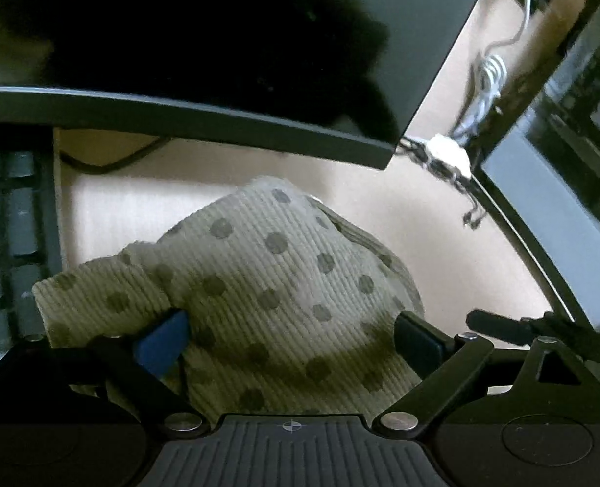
- I'm wondering how far the curved black monitor at x=192, y=26 is from the pale wooden desk at x=461, y=256. Answer in a sentence.
- The Euclidean distance from the pale wooden desk at x=461, y=256 to the curved black monitor at x=192, y=26 measures 36.0 cm.
- Tell me if the curved black monitor at x=192, y=26 is farther away than the pale wooden desk at x=461, y=256. Yes or no?
- No.
- Find how much deeper the surface at x=551, y=329 is than the surface at x=266, y=377 in this image. Answer in a sentence.
- Along the optical axis, the surface at x=551, y=329 lies beyond the surface at x=266, y=377 by 9.6 cm.
